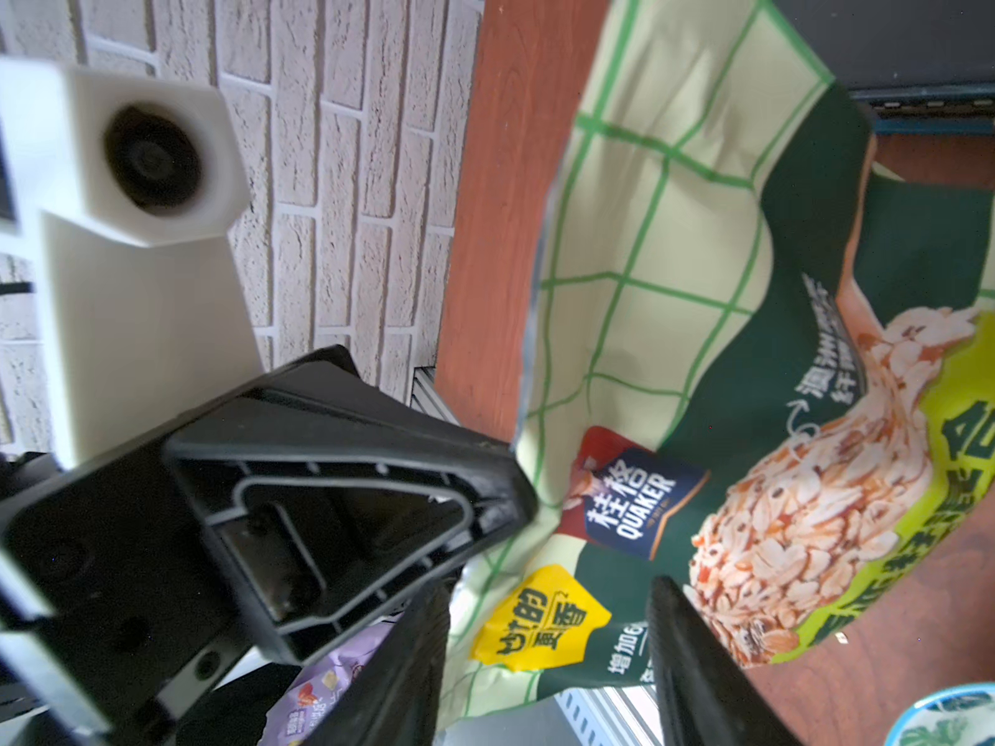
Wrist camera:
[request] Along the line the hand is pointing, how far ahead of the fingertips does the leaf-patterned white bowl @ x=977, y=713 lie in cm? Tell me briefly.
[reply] Approx. 2.5 cm.
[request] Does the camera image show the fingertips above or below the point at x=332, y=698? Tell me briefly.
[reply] In the camera image, the fingertips are above the point at x=332, y=698.
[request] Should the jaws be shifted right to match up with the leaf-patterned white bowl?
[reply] yep
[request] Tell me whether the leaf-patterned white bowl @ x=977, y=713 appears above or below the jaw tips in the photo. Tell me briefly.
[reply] In the photo, the leaf-patterned white bowl @ x=977, y=713 is below the jaw tips.
